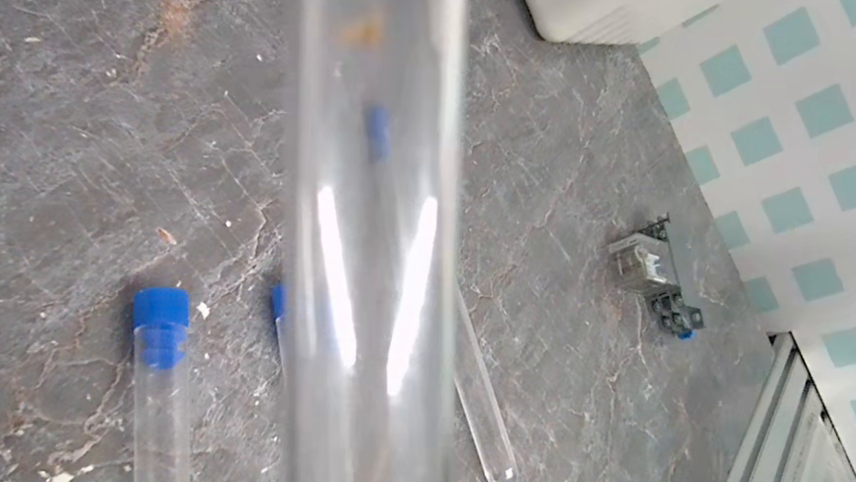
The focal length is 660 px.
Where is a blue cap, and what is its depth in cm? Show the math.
Position in the image: (161, 307)
Edges: (161, 287), (161, 369)
Span in the image = 369 − 287 = 82 px
Actual span ≈ 2.3 cm
Distance from the camera = focal length × actual span / span in the image = 660 × 2.3 / 82 = 18.5 cm
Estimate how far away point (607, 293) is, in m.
0.390
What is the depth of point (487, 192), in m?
0.336
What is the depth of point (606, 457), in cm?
34.0
